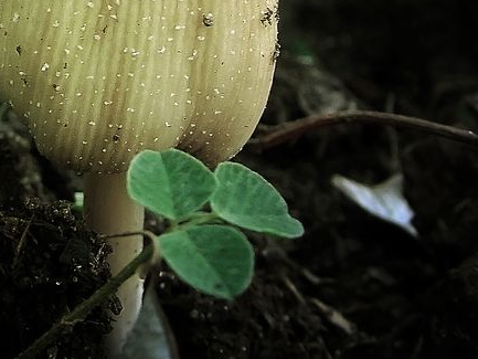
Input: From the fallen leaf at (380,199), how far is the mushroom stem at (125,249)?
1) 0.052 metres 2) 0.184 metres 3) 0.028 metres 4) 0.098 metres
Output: 3
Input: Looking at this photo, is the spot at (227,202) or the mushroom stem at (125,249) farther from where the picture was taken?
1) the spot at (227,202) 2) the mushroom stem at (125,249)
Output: 2
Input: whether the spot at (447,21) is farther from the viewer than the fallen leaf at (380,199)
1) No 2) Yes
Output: 2
